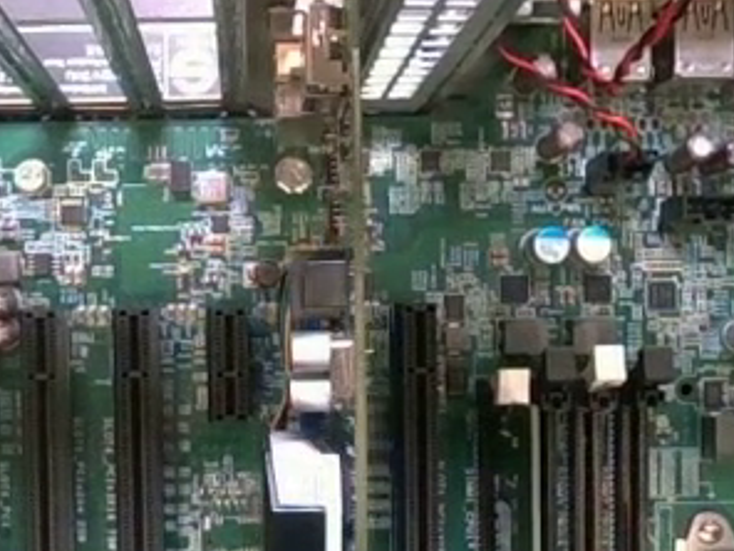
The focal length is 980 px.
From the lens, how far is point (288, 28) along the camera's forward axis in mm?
161

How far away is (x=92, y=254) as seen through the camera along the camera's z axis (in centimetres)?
21.3

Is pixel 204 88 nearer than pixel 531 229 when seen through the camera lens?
Yes

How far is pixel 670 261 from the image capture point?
23.0 centimetres

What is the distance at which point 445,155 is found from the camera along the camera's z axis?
0.735ft

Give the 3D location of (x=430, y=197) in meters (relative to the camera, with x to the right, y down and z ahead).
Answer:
(0.013, -0.017, 0.223)

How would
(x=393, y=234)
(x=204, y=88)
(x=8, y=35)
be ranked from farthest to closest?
(x=393, y=234)
(x=204, y=88)
(x=8, y=35)

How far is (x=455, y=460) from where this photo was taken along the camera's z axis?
22.0 cm

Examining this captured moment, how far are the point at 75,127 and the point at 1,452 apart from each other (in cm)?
7.4

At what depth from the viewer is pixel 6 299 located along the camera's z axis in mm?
204

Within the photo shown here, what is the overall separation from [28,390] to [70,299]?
0.02 metres

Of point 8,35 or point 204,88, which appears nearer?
point 8,35

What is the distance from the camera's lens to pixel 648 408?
218mm

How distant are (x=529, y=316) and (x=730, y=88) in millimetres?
65

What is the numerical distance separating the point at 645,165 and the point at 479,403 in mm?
60

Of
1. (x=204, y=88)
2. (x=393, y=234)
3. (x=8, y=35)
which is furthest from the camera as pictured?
(x=393, y=234)

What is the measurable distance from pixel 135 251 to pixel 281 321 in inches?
1.43

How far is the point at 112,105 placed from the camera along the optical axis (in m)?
0.21

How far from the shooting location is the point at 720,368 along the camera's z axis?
0.754ft

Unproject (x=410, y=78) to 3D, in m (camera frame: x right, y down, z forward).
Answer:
(0.008, -0.038, 0.196)

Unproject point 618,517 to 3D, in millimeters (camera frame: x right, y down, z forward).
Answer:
(56, 54, 223)

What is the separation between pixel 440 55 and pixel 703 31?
6.7 centimetres

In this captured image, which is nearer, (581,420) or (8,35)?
(8,35)
